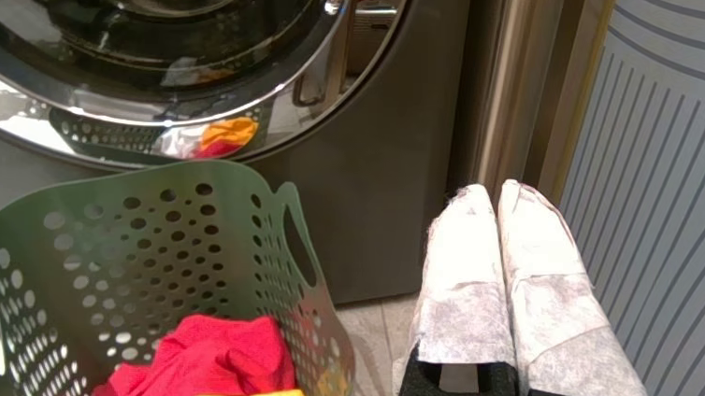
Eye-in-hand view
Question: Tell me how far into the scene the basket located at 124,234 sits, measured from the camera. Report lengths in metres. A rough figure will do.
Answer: 0.74 m

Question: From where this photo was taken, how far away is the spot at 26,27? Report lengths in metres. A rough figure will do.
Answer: 0.64 m

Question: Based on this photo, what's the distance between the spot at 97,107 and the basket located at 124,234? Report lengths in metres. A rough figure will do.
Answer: 0.15 m

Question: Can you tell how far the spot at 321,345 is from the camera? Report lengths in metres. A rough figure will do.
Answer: 0.60 m

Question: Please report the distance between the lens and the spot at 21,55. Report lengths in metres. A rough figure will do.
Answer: 0.65 m

